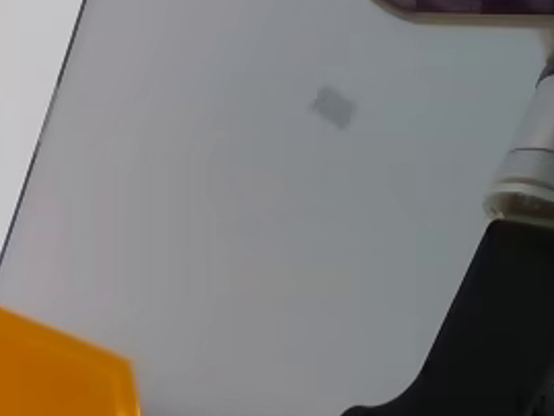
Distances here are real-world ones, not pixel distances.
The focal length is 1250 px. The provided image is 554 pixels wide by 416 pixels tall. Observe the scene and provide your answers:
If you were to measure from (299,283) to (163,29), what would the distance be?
0.207 m

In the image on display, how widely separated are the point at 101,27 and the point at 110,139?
0.080m

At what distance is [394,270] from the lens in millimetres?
878

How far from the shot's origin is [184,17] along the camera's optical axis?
0.910 m

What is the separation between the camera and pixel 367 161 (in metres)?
0.882

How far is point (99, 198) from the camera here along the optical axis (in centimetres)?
92.1

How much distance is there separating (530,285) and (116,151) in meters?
0.575

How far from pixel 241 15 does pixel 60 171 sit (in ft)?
0.574

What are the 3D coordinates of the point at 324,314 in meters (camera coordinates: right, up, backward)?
(0.034, -0.075, -0.887)

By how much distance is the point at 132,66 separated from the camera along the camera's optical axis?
3.011 feet

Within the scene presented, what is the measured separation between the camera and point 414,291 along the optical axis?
0.875 m

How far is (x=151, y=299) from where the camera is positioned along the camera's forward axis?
0.912 m

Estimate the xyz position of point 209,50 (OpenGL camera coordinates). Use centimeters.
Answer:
(-4.8, 11.2, -90.6)

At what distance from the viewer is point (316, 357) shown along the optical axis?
88.8cm

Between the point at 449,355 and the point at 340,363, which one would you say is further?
the point at 340,363

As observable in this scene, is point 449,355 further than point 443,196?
No

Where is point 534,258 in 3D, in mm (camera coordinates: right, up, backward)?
(80, -16, -386)

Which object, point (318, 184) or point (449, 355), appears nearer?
point (449, 355)

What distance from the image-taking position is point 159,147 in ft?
2.995

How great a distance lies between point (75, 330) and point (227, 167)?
165mm

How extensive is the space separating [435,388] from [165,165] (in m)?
0.551
